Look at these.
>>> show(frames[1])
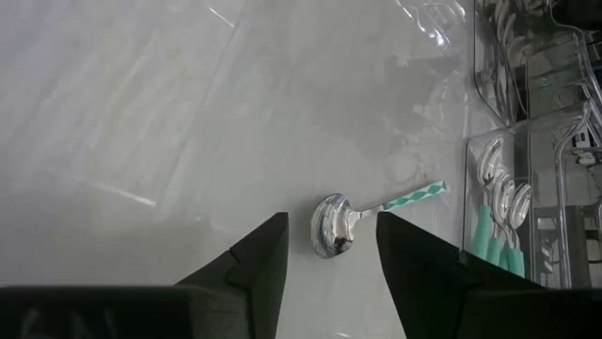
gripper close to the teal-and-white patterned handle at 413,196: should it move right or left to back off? Left
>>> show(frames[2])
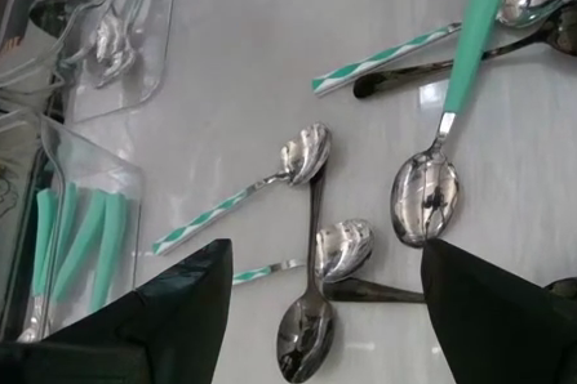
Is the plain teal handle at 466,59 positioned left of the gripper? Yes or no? No
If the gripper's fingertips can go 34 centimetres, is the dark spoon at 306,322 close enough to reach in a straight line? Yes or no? Yes
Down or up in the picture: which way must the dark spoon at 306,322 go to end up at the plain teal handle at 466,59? Up
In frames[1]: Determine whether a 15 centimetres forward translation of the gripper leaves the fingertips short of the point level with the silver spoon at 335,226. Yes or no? No
